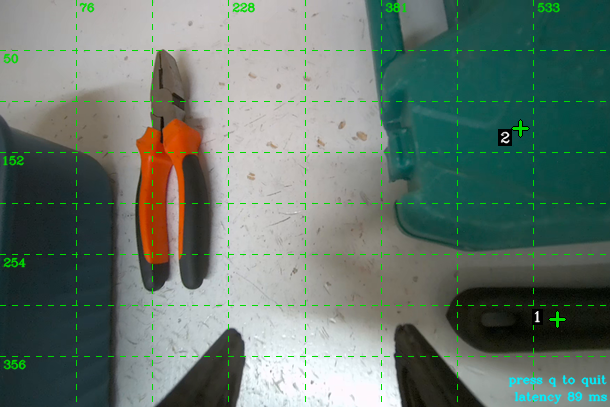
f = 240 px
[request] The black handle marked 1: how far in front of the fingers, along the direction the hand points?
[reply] Approximately 1.1 centimetres.
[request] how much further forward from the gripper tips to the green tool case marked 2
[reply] Still 2.0 centimetres.
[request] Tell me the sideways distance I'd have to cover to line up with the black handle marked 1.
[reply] Looks like 10.0 centimetres to the right.
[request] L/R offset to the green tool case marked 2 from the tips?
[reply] Just about 6.3 centimetres to the right.
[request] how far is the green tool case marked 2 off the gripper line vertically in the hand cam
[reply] The green tool case marked 2 is 7.5 centimetres up.
